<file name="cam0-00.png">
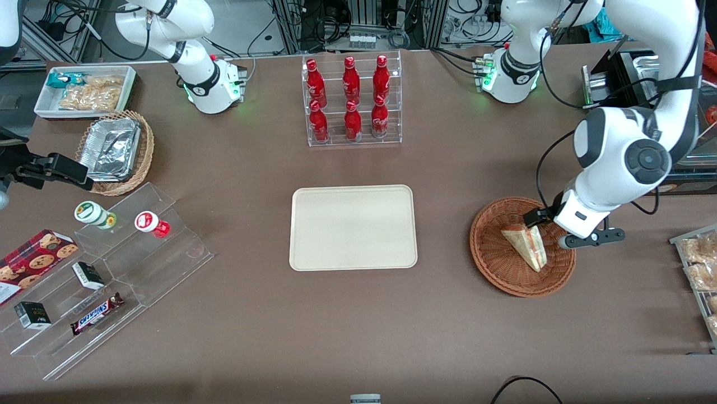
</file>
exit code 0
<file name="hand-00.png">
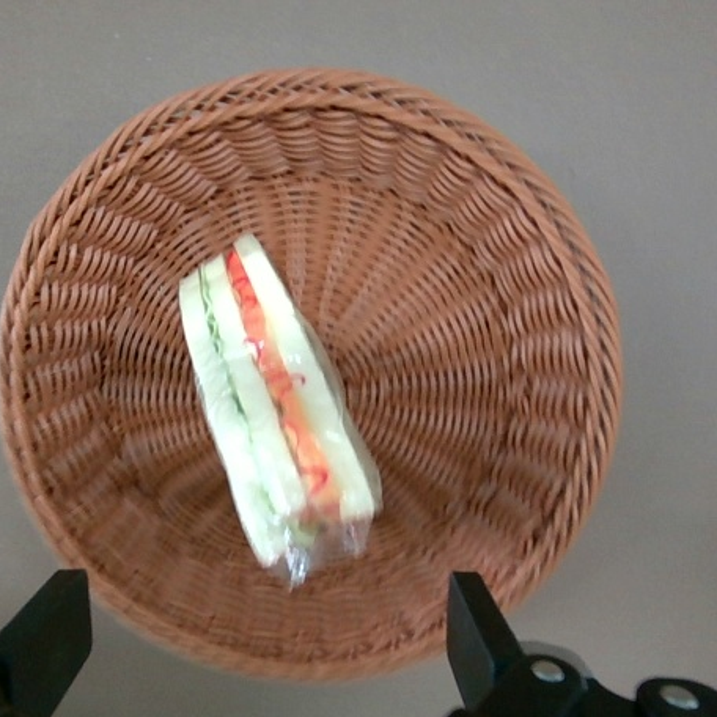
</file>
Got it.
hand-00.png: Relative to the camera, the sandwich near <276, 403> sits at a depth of 9.4 inches.
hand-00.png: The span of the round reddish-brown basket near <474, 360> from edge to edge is 11.4 inches.
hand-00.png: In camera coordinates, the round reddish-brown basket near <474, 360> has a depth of 12.7 inches.
